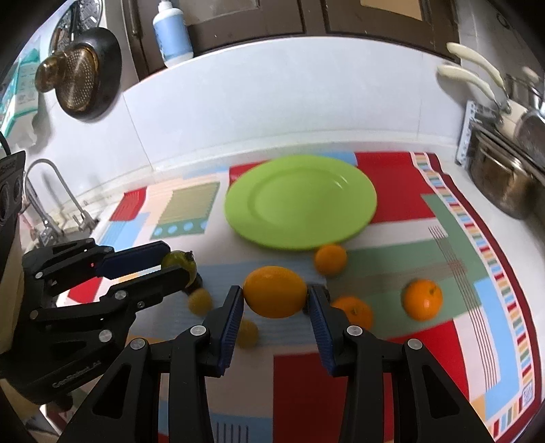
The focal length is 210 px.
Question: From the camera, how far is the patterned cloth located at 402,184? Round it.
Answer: 30cm

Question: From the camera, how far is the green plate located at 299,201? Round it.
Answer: 30cm

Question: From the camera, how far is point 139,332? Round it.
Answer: 19cm

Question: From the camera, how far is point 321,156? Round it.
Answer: 35cm

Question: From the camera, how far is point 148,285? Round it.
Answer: 10cm

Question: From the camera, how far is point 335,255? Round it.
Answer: 20cm

